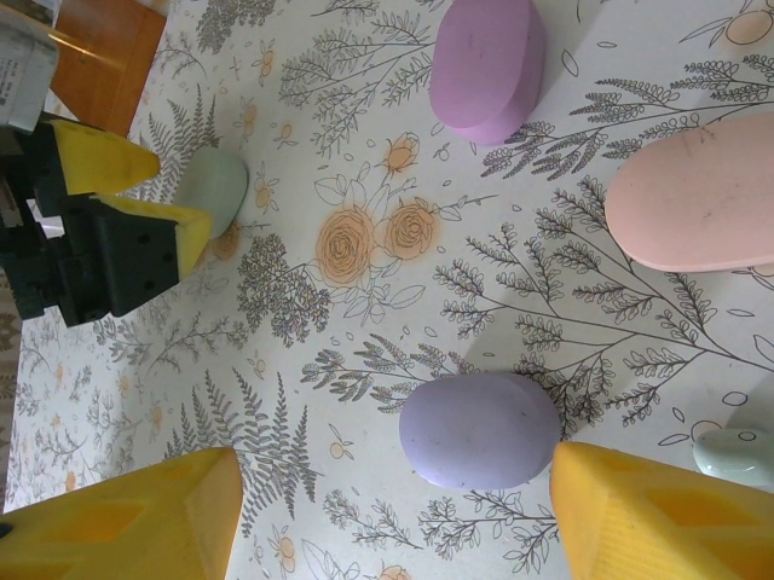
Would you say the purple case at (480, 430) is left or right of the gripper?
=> Right.
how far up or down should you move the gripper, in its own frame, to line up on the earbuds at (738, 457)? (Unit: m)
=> 0.032 m down.
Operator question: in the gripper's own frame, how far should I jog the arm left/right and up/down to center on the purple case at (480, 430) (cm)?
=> 3.0 cm to the right, then 4.1 cm down.
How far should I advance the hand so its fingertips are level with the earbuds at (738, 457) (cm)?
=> 3.5 cm.
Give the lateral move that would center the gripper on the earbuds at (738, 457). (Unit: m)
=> 0.103 m to the right.
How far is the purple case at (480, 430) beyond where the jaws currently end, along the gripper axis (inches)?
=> 2.3 in.
